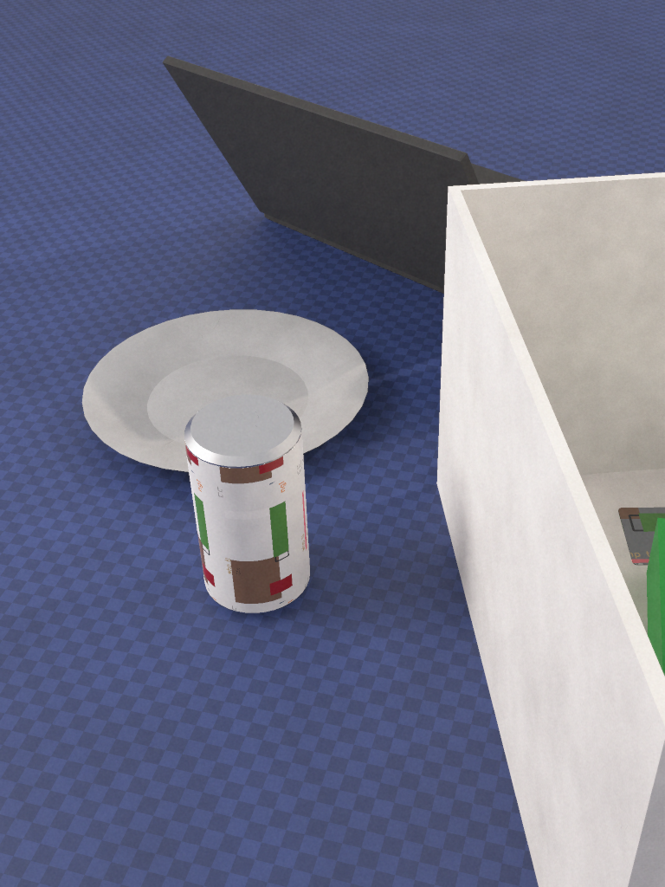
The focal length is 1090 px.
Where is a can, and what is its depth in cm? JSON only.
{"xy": [249, 501], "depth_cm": 60.2}
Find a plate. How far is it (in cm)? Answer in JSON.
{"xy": [216, 365], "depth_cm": 87.3}
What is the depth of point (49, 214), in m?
1.110
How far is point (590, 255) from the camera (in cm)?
64.8
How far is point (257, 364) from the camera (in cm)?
87.2
